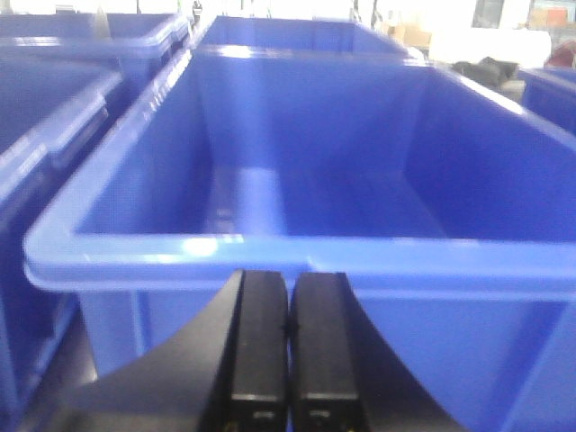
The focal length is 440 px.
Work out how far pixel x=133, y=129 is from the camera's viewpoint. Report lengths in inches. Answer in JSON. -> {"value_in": 12.3}
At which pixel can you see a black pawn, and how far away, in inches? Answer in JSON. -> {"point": null, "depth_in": null}
